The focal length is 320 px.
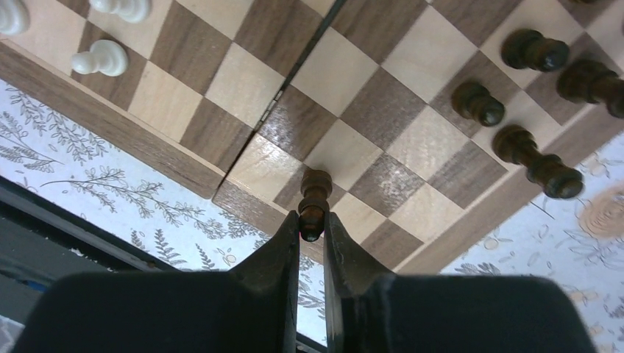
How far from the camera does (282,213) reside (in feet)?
0.61

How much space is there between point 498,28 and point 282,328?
144mm

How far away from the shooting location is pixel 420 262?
20.0 centimetres

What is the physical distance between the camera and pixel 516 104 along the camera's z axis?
0.488ft

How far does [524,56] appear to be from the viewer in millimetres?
125

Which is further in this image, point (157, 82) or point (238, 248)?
point (238, 248)

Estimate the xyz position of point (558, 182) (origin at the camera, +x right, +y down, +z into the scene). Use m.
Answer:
(0.091, 0.001, 0.118)

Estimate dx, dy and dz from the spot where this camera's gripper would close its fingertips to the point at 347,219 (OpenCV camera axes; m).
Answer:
(0.020, 0.005, 0.037)

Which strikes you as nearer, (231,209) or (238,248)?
(231,209)

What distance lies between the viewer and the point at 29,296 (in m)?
0.27

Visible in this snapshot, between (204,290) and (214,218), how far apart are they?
20.0cm

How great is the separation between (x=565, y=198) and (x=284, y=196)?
0.13m

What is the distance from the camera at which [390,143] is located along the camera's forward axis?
161mm

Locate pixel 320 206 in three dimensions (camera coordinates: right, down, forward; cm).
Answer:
(0.3, 1.2, 14.7)

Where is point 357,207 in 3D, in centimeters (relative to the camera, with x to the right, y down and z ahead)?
(2.4, 1.6, 18.2)

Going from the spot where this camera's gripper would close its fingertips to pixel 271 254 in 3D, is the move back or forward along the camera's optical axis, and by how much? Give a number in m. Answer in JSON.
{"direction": "back", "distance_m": 0.058}

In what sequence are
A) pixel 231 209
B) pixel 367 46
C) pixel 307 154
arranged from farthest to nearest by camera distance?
pixel 231 209 > pixel 307 154 > pixel 367 46

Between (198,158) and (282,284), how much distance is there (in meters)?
0.12

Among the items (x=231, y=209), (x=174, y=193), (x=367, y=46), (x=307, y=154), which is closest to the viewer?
(x=367, y=46)

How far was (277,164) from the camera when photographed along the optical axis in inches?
6.72

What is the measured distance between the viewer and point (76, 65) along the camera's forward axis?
0.421 feet

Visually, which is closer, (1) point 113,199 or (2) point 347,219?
(2) point 347,219

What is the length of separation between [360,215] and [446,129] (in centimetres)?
6.5

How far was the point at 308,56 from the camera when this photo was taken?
143 mm

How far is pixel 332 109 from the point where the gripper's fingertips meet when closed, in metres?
0.05

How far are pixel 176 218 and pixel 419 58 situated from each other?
0.19 meters

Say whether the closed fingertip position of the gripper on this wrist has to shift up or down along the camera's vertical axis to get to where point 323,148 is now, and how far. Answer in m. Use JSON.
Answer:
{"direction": "up", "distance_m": 0.034}
